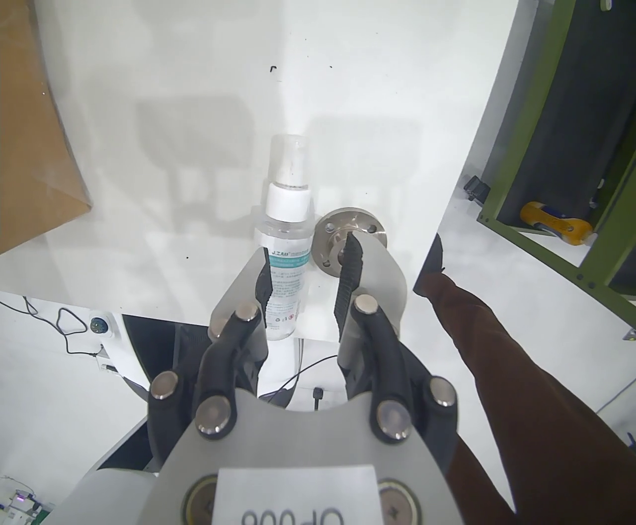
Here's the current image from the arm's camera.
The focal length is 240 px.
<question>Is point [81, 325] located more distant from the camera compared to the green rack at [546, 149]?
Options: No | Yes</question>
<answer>Yes</answer>
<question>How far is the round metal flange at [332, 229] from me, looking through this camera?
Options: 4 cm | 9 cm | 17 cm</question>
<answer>17 cm</answer>
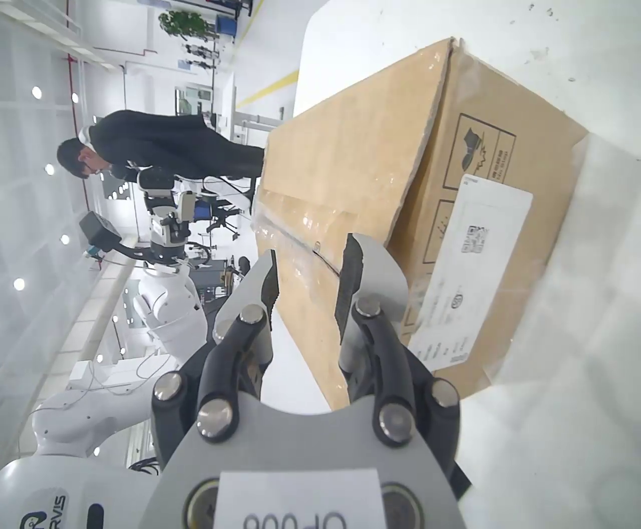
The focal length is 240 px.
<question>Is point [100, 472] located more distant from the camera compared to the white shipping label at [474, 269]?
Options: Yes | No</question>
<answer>Yes</answer>
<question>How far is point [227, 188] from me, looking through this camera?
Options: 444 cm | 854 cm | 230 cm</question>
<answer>230 cm</answer>
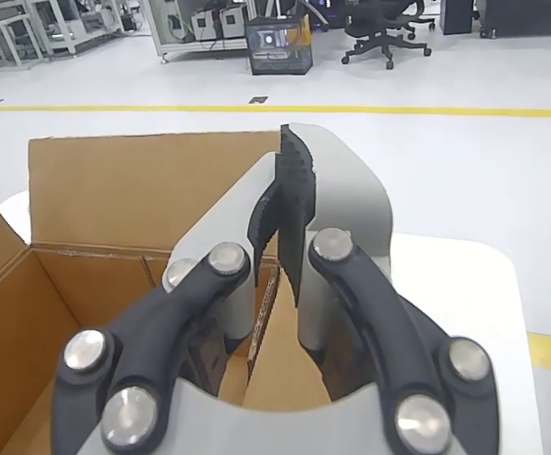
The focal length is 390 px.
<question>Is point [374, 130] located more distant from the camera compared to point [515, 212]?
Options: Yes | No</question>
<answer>Yes</answer>
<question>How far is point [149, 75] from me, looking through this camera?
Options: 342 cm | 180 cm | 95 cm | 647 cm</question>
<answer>342 cm</answer>
